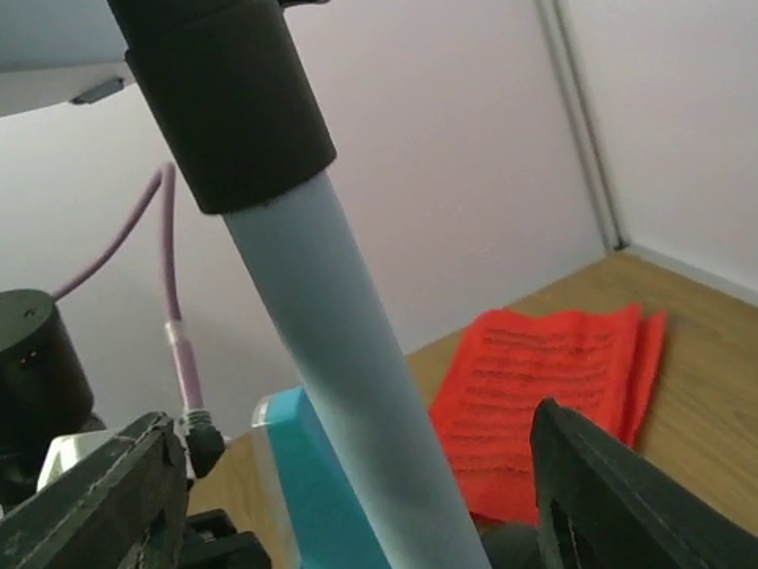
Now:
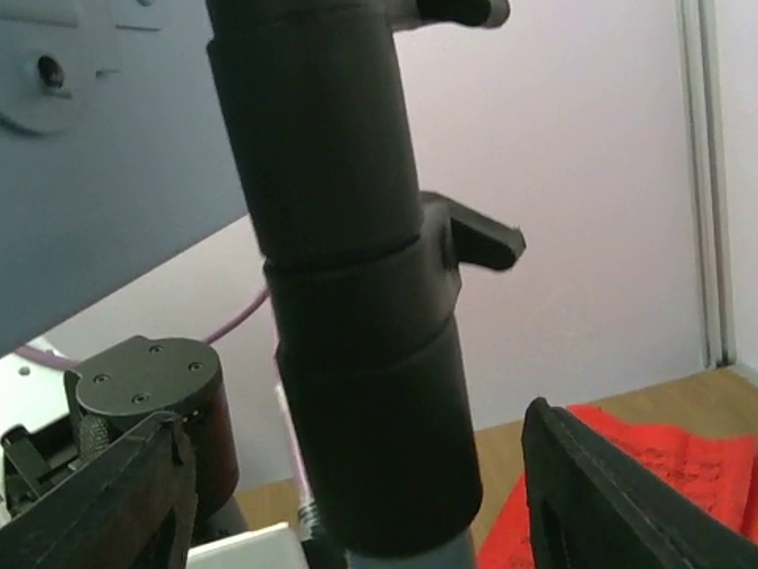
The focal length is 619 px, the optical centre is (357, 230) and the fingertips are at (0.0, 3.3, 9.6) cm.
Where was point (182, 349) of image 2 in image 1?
[20, 299]
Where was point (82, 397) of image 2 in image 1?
out of view
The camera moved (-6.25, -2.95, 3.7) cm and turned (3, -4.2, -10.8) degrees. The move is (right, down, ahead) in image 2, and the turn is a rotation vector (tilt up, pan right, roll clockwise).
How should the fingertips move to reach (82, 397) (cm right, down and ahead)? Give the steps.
Match in image 1: out of view, so can't triangulate
Depth ≈ 24.0 cm
Right of the camera = (x − centre x) × depth ÷ focal length = (82 − 357) × 24.0 ÷ 619 = -10.7 cm
Down from the camera = (y − centre y) × depth ÷ focal length = (397 − 230) × 24.0 ÷ 619 = 6.5 cm
From the fingertips = (right, down, depth) − fingertips = (-10.7, 6.5, 24.0) − (0.0, 3.3, 9.6) = (-10.7, 3.2, 14.4) cm
If I closed now, would that point be between the fingertips? no
